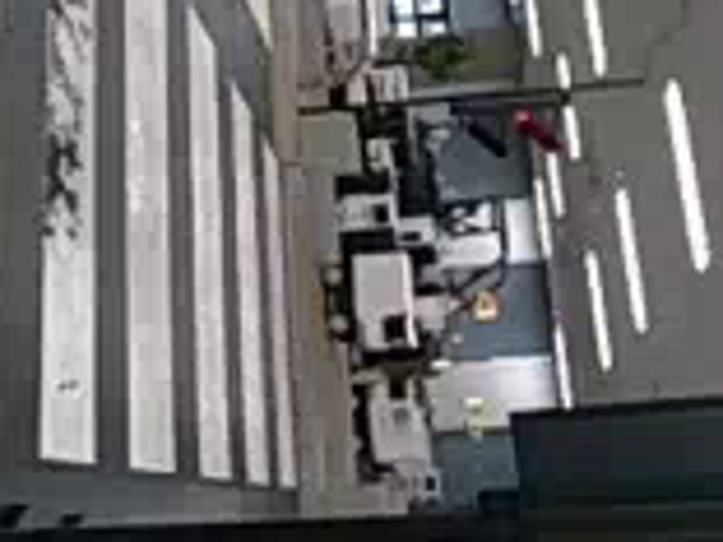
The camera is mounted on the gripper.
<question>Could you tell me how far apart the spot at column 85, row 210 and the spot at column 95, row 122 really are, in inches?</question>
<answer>12.8</answer>
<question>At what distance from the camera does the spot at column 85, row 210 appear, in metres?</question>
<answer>3.081</answer>
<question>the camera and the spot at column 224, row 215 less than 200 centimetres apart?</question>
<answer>no</answer>
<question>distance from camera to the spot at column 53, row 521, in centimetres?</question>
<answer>263.4</answer>
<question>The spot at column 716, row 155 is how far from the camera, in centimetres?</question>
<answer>628.3</answer>
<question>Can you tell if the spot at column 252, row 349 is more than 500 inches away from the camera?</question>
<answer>no</answer>
